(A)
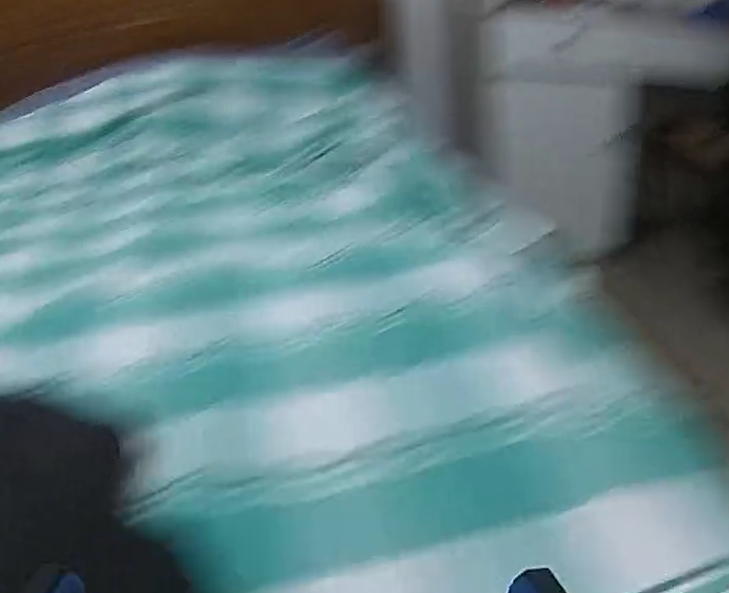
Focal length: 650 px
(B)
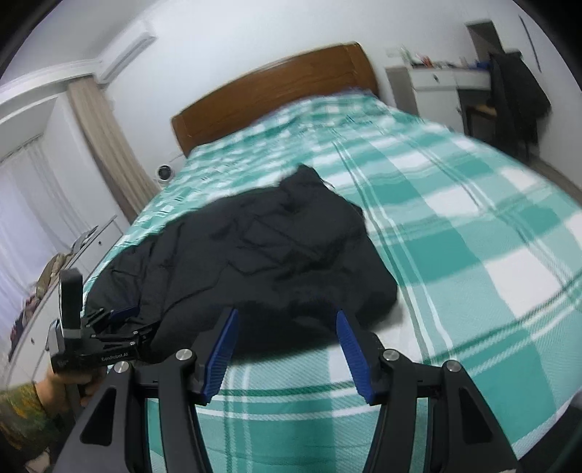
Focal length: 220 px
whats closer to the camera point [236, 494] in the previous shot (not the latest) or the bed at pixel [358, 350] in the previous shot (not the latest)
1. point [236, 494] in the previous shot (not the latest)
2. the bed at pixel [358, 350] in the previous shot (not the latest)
1
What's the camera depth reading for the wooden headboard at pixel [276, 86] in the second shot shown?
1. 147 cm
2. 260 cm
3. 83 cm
1
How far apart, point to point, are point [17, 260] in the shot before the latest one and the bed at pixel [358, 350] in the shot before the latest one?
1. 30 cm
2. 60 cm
2
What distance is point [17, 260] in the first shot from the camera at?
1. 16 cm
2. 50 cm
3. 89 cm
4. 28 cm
3
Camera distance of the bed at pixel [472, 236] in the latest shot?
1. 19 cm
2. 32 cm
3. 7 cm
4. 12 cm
1
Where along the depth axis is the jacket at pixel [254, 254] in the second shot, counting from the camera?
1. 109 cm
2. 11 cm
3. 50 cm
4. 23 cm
4
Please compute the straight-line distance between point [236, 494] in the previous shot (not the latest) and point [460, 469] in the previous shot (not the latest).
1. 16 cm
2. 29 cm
1
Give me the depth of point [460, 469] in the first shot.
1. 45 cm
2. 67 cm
1
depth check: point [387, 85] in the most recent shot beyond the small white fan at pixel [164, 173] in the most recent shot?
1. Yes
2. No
2
